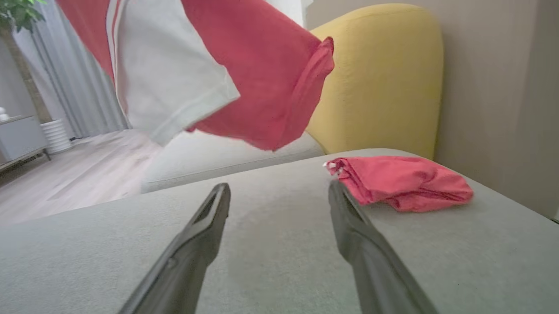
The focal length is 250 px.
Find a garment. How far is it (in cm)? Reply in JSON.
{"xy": [408, 182], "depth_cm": 30.7}
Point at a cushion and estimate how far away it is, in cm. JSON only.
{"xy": [202, 156], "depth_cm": 72.8}
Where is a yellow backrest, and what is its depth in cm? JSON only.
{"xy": [376, 112], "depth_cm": 65.2}
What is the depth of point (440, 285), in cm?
22.4
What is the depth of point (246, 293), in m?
0.246
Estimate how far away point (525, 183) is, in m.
0.558
